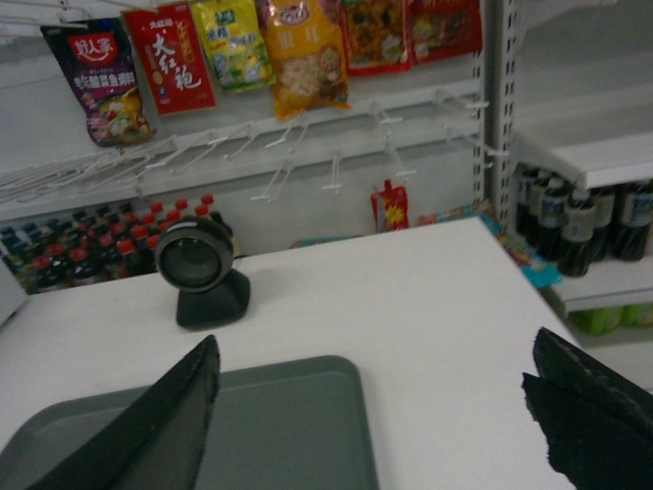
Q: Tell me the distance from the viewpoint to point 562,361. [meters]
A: Along the camera's viewing axis, point 562,361 is 0.087 m out.
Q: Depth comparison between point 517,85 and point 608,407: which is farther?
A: Between point 517,85 and point 608,407, the one lying at greater depth is point 517,85.
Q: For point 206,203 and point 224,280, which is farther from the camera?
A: Out of point 206,203 and point 224,280, the one further from the camera is point 206,203.
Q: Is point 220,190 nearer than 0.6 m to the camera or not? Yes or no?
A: no
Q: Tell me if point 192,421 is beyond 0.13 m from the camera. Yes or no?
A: no
